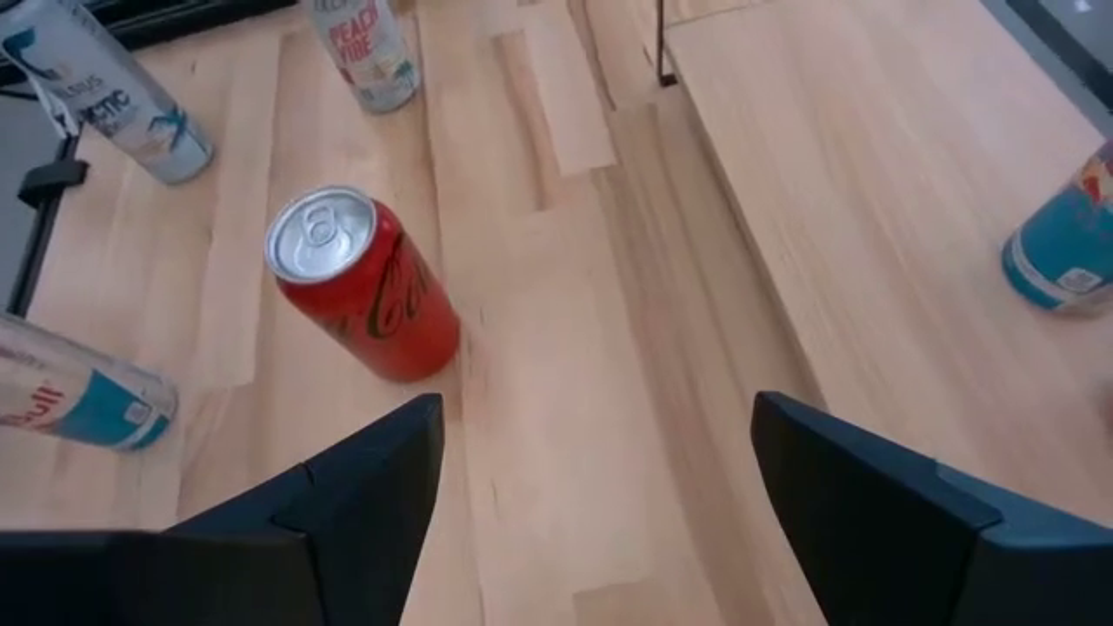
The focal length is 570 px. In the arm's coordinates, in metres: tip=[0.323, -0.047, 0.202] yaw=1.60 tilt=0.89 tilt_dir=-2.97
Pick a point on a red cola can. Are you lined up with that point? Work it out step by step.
Red cola can: at (355, 277)
Where the gripper would land, going straight down: (639, 552)
Offset right in the image ≈ -0.116 m
Offset up in the image ≈ 0.102 m
Image right, in the arm's axes = (cos(yaw), sin(yaw)) = (cos(1.60), sin(1.60)) = (-0.029, 1.000)
Image up, in the arm's axes = (-sin(yaw), cos(yaw)) = (-1.000, -0.029)
Move = offset right × image right + offset up × image up = -0.116 × (-0.029, 1.000) + 0.102 × (-1.000, -0.029) = (-0.099, -0.119) m
Goal = tip + move = (0.323, -0.047) + (-0.099, -0.119) = (0.224, -0.166) m
Distance to move = √((-0.099)² + (-0.119)²) = 0.155 m
Lined up (within 0.02 m)? 0.155 ≥ 0.02, so no
